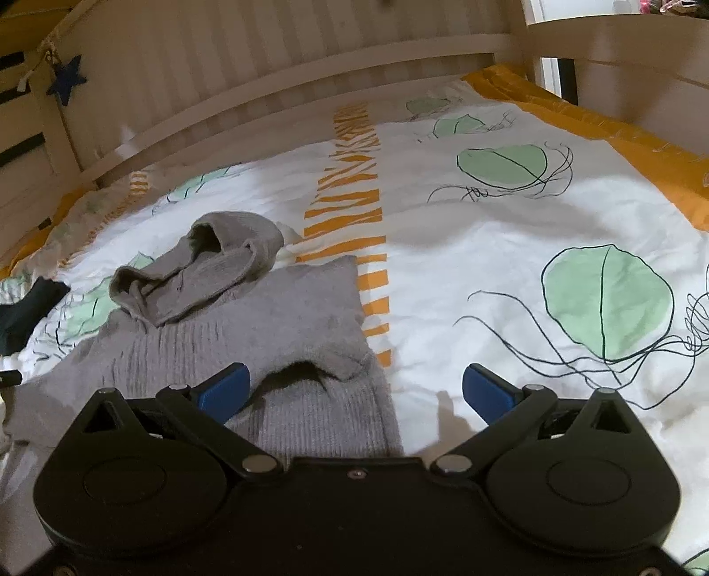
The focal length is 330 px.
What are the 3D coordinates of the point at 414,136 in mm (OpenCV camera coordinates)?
(106, -300, 583)

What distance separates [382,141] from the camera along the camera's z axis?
1.983ft

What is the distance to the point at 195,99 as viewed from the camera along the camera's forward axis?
3.058ft

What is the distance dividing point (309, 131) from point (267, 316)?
2.356 ft

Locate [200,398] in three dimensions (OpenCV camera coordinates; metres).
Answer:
(-0.049, 0.033, 0.090)

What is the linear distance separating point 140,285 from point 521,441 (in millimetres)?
420

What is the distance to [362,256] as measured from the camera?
29.7 centimetres

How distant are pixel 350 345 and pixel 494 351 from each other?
0.282 ft

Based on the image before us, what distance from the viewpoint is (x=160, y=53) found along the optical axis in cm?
80.5

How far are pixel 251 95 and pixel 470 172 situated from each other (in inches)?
35.09

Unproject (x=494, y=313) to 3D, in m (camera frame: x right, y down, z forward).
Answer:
(0.088, 0.013, 0.203)

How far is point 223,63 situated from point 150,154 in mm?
462

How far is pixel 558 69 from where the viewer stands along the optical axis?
0.597 metres

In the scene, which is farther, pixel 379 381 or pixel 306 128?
pixel 306 128

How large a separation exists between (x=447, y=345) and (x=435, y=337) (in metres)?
0.011

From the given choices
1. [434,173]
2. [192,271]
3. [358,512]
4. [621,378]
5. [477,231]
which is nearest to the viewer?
[358,512]

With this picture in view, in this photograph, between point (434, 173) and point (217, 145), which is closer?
point (434, 173)

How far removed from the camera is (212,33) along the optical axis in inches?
31.10

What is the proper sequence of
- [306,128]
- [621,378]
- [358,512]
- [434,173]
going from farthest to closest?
[306,128]
[434,173]
[621,378]
[358,512]

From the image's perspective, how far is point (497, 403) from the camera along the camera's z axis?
3.78 inches

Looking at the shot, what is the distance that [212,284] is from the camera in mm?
306

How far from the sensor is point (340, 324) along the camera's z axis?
0.218 meters

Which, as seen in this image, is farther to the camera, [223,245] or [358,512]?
[223,245]
